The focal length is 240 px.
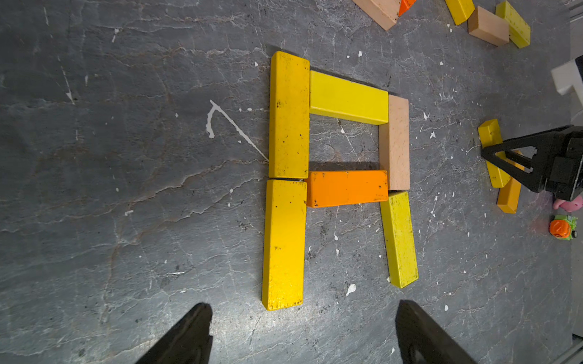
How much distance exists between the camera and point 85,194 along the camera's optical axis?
145mm

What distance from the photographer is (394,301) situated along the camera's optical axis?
0.812ft

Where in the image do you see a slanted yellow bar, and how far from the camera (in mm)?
[400, 239], 234 mm

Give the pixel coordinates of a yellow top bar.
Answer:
(347, 96)

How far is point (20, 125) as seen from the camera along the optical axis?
0.442ft

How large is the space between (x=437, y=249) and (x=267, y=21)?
292 mm

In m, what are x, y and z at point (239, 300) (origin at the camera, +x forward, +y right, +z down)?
(0.180, -0.038, 0.082)

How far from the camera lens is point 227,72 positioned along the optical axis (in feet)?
0.59

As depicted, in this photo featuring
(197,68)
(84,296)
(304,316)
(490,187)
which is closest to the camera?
(84,296)

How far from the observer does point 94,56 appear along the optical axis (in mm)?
148

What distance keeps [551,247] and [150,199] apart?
66.8 cm

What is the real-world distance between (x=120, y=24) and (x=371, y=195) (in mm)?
216

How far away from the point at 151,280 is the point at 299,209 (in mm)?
107

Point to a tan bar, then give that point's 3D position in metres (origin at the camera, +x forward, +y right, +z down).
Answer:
(395, 142), at (0.234, 0.105, -0.037)

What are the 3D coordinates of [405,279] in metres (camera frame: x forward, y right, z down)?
(0.235, 0.115, 0.093)

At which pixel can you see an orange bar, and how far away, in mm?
(347, 188), 208 mm

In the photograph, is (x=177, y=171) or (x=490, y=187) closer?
(x=177, y=171)

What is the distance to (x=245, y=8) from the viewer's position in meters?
0.19

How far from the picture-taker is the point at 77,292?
142mm

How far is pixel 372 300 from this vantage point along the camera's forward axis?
0.770 ft

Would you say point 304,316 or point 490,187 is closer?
point 304,316
